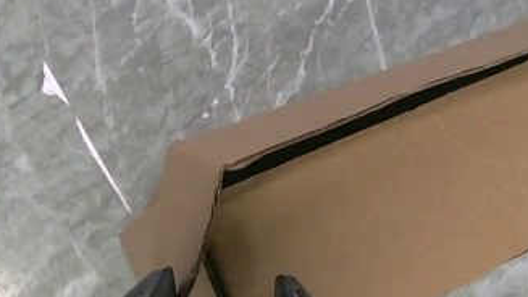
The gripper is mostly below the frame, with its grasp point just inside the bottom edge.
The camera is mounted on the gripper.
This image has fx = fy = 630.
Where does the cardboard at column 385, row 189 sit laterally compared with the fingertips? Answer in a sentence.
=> I'd say 4.7 centimetres to the right.
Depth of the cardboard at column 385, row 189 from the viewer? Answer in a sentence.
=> Its depth is about 19.3 centimetres.
